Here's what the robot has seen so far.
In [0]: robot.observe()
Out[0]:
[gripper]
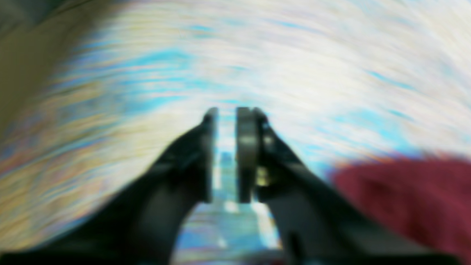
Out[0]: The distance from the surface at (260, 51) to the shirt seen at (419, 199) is 225 millimetres.
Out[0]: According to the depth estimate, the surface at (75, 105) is 287 millimetres from the camera.
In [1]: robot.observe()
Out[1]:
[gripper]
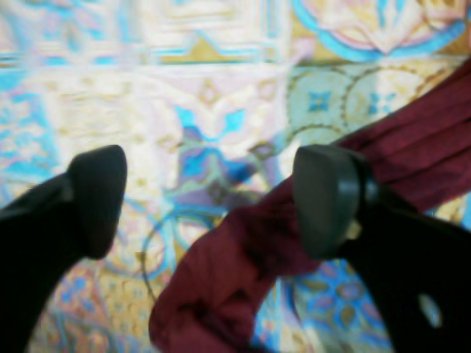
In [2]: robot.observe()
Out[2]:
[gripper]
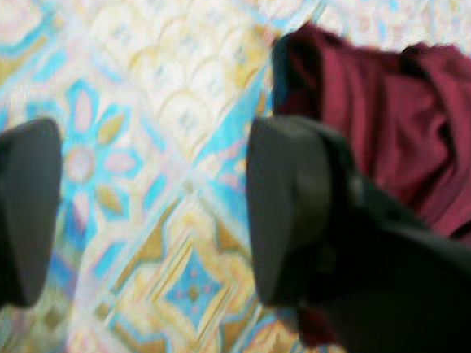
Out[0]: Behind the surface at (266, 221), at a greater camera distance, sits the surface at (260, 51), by 76 millimetres.
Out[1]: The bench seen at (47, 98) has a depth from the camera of 192 millimetres.
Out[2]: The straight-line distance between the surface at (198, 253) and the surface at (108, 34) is 119 millimetres.
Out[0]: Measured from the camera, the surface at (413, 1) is 277 millimetres away.
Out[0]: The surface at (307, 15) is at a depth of 295 millimetres.
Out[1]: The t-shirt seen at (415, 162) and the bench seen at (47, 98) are 241 millimetres apart.
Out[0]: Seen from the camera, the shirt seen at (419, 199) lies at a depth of 193 millimetres.
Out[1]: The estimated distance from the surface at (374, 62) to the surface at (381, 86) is 11 millimetres.
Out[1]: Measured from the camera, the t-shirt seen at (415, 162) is 130 millimetres away.
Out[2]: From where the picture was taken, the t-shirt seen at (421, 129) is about 303 millimetres away.
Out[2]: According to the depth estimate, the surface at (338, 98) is 274 millimetres from the camera.
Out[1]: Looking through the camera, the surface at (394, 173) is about 128 millimetres away.
